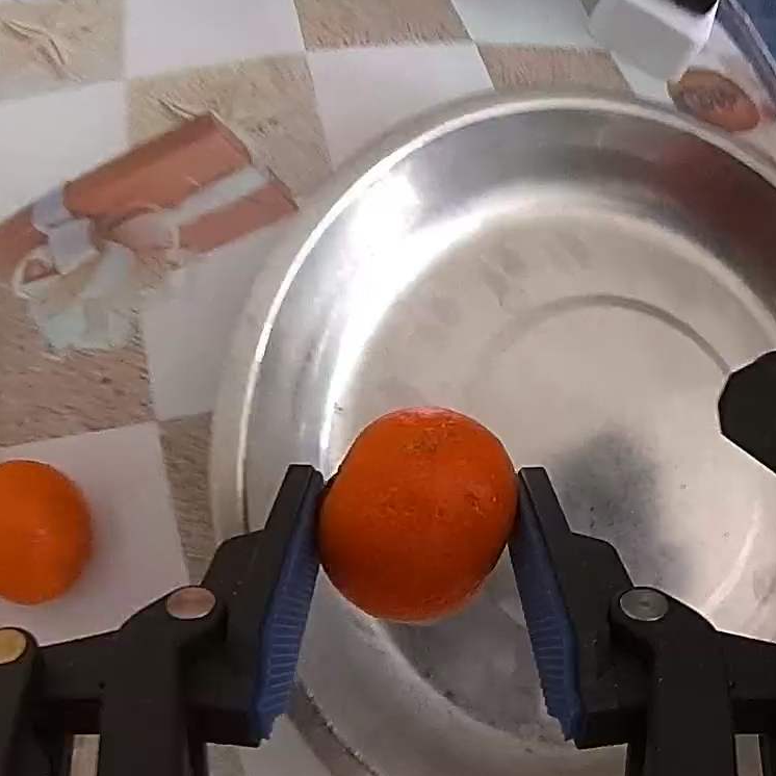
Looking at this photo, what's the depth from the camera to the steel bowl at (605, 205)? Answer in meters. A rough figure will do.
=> 0.21 m
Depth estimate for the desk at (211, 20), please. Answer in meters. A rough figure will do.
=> 0.22 m
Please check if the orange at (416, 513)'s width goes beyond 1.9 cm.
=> yes
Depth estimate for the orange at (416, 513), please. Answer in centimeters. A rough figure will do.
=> 10 cm
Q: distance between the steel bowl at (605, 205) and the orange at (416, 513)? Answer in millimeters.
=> 147 mm
